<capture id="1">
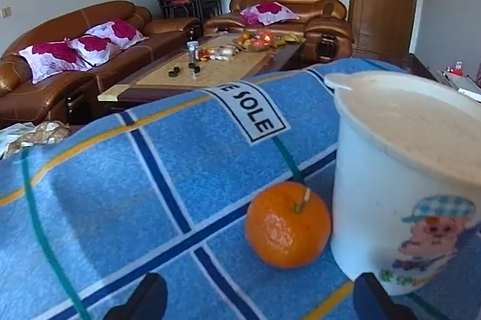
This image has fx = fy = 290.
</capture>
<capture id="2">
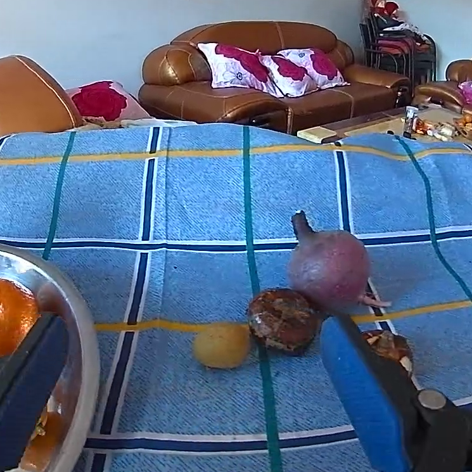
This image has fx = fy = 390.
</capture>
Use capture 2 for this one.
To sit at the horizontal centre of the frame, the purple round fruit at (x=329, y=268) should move left.
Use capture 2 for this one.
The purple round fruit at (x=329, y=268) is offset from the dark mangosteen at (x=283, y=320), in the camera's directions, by 3 cm right, 3 cm up and 1 cm forward.
